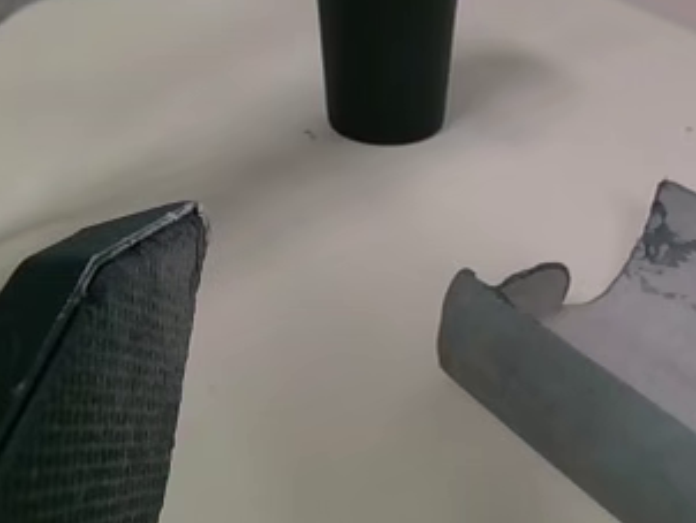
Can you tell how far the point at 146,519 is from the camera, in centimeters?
8.5 cm.

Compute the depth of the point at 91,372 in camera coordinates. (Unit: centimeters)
7.4 cm.

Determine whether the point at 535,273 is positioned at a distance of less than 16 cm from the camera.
No.

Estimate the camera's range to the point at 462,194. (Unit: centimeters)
40.1 cm.

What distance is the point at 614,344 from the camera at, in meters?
0.310 m.

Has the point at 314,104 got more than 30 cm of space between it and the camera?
Yes.

